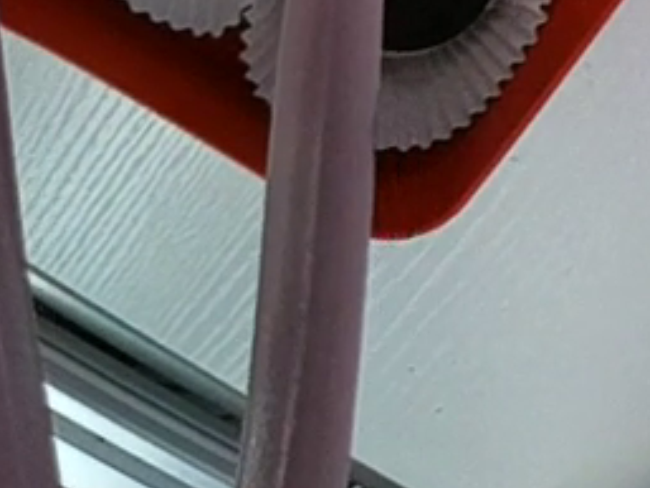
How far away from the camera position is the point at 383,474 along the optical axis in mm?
298

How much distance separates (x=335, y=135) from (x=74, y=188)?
0.194m

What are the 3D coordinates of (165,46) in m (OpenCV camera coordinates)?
(-0.038, -0.048, 0.203)

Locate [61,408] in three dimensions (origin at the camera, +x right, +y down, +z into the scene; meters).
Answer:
(-0.085, 0.054, 0.272)

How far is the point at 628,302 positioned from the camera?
10.36 inches

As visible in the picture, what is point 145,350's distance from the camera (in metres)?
0.275

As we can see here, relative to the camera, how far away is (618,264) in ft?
0.844

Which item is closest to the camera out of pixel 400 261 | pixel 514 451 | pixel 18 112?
pixel 18 112

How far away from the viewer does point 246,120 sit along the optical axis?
199 mm

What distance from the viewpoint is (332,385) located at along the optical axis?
68 mm

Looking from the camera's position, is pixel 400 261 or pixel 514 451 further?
pixel 514 451

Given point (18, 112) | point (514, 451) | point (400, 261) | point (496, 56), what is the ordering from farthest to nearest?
point (514, 451)
point (400, 261)
point (18, 112)
point (496, 56)

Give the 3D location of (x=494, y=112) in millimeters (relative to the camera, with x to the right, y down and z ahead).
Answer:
(39, -29, 194)

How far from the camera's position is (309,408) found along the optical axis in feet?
0.221

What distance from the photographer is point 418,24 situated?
209mm

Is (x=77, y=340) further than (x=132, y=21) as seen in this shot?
Yes

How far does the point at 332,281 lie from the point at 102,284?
207mm

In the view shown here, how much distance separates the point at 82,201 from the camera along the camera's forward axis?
248 millimetres

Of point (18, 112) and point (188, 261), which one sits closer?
point (18, 112)

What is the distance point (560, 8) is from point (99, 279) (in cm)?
15.7

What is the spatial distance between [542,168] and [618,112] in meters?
0.027

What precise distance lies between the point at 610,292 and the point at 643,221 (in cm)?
2.5

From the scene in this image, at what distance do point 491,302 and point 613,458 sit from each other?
8.4 centimetres
